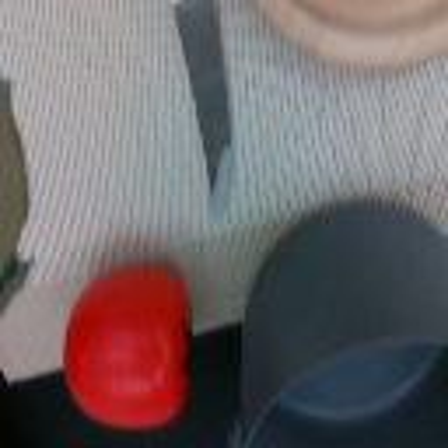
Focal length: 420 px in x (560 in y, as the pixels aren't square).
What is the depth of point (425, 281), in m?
0.167
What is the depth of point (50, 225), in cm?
19.2
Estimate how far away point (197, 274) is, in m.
0.207
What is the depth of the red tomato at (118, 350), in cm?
18.0
